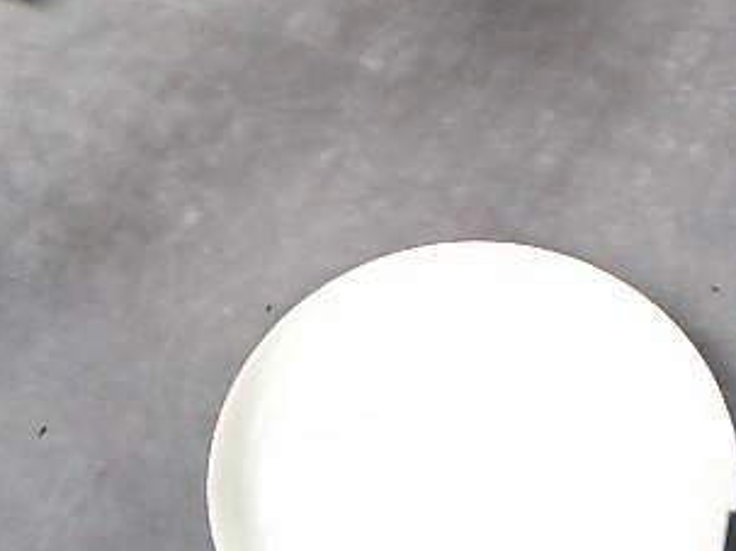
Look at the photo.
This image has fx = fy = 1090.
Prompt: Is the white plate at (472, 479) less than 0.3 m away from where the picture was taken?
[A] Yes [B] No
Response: B

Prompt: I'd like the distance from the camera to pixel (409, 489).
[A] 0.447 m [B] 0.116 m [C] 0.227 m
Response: A

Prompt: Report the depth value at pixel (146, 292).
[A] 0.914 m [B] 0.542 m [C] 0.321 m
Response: B

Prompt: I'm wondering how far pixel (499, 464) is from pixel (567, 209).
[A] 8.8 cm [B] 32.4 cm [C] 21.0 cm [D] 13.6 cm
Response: D

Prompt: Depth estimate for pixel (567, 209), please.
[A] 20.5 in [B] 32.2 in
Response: A

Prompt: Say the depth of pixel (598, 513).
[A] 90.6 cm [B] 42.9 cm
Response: B

